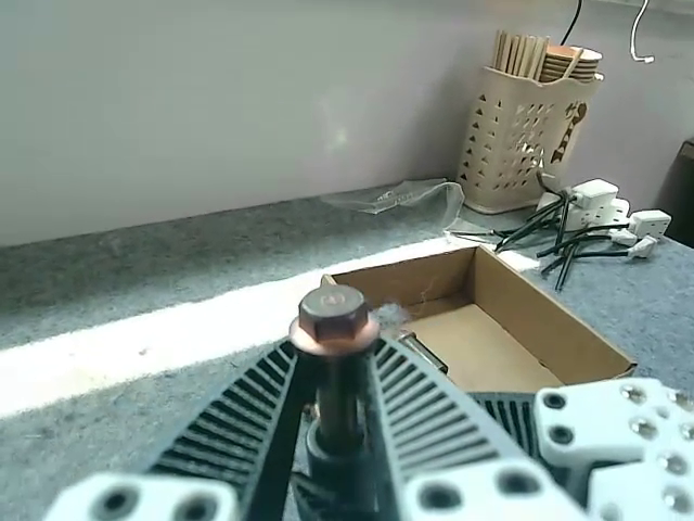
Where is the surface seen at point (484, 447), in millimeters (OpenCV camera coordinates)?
(23, 32, 84)

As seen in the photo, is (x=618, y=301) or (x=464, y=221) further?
(x=464, y=221)

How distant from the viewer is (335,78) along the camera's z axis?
1.683 ft

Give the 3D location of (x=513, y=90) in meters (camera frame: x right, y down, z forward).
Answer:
(0.179, -0.181, 0.528)

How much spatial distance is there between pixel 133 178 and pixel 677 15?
829 millimetres

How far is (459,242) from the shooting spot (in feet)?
1.717

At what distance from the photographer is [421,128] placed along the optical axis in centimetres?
61.3

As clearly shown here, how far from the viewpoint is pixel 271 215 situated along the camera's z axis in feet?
1.721

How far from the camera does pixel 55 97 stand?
388 millimetres

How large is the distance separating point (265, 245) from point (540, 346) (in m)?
0.259

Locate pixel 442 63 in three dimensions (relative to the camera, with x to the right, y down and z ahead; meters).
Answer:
(0.113, -0.231, 0.580)

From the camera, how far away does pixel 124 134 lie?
430 mm

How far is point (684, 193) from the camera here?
109.8 centimetres

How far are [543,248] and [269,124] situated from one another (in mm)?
322

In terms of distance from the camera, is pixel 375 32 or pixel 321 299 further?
pixel 375 32

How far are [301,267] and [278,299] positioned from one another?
0.054m

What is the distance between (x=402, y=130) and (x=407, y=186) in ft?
0.224

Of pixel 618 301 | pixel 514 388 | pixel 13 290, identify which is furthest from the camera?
pixel 618 301

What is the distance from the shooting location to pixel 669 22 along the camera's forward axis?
29.65 inches

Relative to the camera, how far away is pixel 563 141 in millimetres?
599

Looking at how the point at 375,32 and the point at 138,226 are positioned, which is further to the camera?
the point at 375,32

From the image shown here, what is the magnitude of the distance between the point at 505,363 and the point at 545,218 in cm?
26.5

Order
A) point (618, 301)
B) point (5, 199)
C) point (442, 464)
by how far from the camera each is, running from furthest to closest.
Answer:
point (618, 301) → point (5, 199) → point (442, 464)
